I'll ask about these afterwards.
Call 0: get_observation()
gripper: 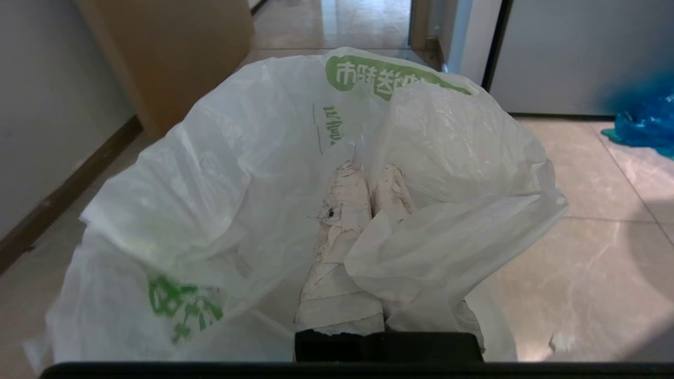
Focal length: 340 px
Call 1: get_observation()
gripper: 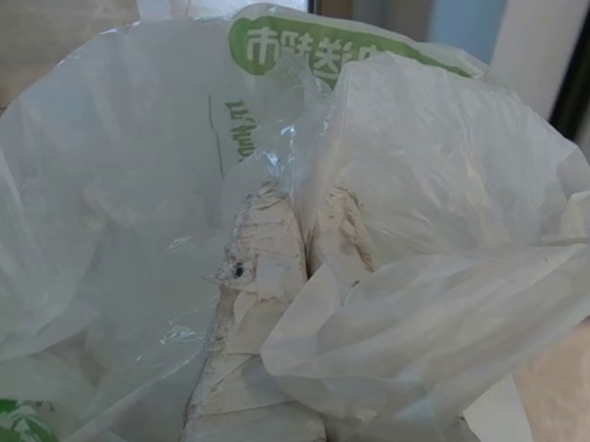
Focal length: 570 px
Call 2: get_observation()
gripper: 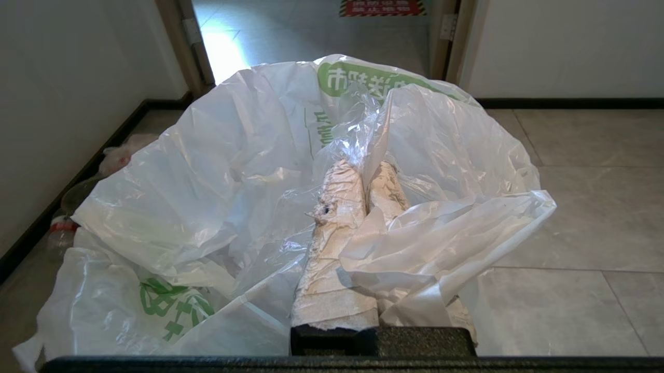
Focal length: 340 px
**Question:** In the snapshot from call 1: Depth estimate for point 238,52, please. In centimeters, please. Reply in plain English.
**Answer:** Point 238,52 sits about 20.2 centimetres away.

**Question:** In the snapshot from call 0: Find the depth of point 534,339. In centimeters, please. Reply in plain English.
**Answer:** Point 534,339 sits about 74.5 centimetres away.

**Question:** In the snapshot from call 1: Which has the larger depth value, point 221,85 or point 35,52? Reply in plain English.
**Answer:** Probably point 35,52.

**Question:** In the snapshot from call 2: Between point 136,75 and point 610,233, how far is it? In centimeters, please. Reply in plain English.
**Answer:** Estimated: 180.3 centimetres.

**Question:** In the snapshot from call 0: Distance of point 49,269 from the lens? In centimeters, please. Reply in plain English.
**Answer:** It's about 95.2 centimetres away.

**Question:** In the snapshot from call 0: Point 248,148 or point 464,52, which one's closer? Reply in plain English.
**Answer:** Pretty sure it's point 248,148.

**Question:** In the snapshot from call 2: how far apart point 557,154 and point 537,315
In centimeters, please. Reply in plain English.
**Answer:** It comes to 66.6 centimetres.

